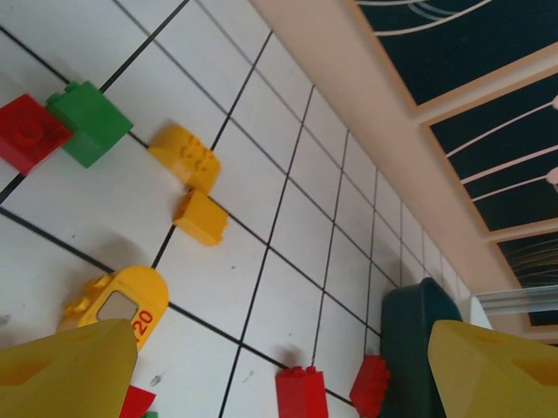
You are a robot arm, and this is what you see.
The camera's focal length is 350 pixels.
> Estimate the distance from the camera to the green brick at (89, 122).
about 21.3 cm
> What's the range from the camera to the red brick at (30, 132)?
about 19.4 cm
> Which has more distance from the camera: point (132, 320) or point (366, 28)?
point (366, 28)
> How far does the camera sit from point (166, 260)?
about 26.0 cm
